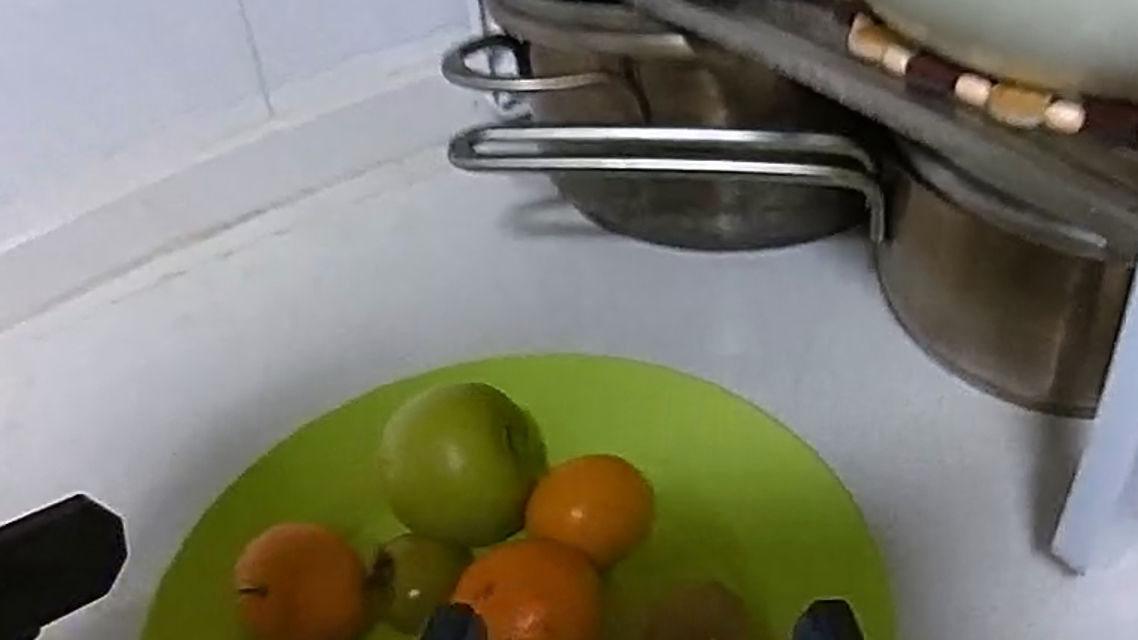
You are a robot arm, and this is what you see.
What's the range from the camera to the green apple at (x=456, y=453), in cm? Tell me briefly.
Seen from the camera, the green apple at (x=456, y=453) lies at a depth of 26.1 centimetres.
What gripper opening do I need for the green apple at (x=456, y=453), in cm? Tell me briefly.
The true width of the green apple at (x=456, y=453) is 4.9 centimetres.
